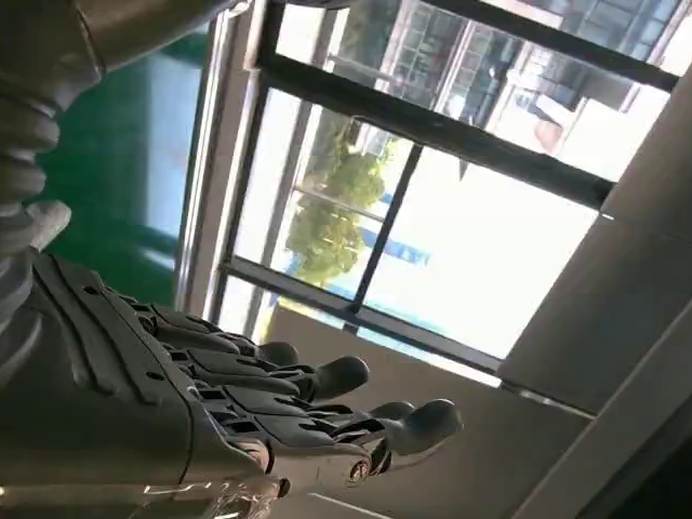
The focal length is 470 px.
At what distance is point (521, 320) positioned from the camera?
3.345 meters

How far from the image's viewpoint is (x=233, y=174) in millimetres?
3005

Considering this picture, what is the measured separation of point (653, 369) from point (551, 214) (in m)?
1.196

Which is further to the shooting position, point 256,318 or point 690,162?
point 256,318

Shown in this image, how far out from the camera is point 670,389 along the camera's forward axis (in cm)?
299.3

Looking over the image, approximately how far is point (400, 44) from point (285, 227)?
57.52 inches

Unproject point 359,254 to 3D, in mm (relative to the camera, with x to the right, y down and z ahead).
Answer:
(100, -35, 3429)

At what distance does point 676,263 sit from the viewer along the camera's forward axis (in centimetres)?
282.6

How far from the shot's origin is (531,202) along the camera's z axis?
9.896ft

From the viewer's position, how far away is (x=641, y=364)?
9.782 ft

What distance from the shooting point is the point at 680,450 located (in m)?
2.964

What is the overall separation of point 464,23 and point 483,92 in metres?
0.408

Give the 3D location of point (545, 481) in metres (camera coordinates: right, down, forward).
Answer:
(1.517, 1.691, 3.504)

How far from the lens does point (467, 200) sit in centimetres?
311.2

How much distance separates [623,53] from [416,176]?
1.344 metres

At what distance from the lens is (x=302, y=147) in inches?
126.79

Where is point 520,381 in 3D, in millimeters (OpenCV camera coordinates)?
(1266, 882, 3361)

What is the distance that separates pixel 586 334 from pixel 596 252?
597 millimetres

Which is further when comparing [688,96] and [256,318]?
[256,318]

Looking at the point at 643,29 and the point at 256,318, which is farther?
the point at 256,318

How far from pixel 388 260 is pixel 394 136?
0.870 meters
